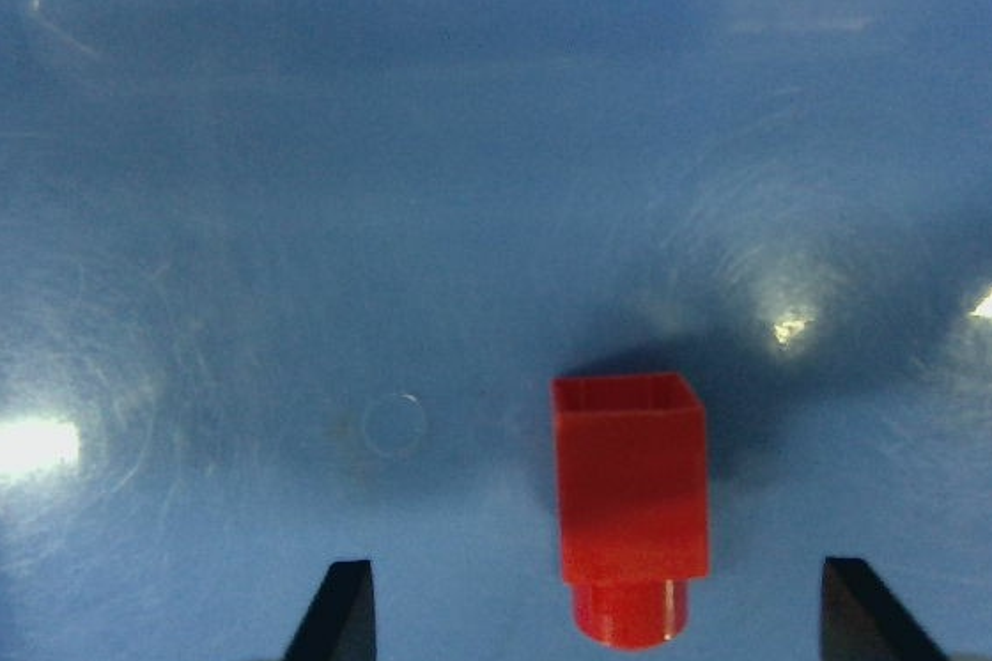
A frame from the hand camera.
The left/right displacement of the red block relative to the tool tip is 0.7 cm to the right.
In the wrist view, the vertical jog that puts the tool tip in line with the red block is 2.2 cm up.
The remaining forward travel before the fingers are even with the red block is 1.2 cm.
